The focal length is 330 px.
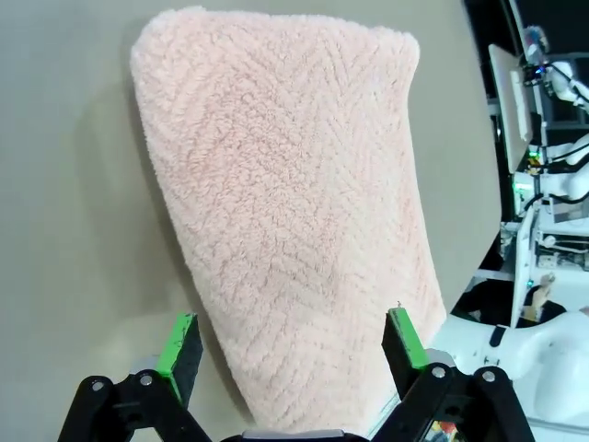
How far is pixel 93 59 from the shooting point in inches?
5.29

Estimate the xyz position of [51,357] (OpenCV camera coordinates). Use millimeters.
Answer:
(-119, 65, 125)

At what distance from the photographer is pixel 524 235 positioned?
56.08 inches

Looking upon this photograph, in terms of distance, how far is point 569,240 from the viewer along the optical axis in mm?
2994

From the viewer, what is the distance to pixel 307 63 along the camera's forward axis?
0.523 feet

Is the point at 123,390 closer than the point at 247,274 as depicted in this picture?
Yes

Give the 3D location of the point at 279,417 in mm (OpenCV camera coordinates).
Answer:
(-9, 111, 172)

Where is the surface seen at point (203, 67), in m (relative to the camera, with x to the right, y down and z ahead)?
(-0.039, -0.068, 0.128)

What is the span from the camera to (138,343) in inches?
6.22

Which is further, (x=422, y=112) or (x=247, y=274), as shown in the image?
(x=422, y=112)

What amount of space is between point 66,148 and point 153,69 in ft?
0.20

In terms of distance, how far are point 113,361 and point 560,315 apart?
2.547 ft

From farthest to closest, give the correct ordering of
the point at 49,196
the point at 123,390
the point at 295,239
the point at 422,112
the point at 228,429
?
the point at 422,112 > the point at 228,429 > the point at 295,239 > the point at 49,196 > the point at 123,390

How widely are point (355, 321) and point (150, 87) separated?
0.569ft

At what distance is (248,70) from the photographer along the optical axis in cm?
14.0

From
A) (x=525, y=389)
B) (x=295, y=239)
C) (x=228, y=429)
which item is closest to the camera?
(x=295, y=239)

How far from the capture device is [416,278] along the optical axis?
0.781 feet

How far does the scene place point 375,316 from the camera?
21.3cm

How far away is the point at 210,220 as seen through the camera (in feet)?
0.47

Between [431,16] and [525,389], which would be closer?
[431,16]

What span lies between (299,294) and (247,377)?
0.175ft

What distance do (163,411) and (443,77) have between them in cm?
50.8

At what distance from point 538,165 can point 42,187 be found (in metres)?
2.22
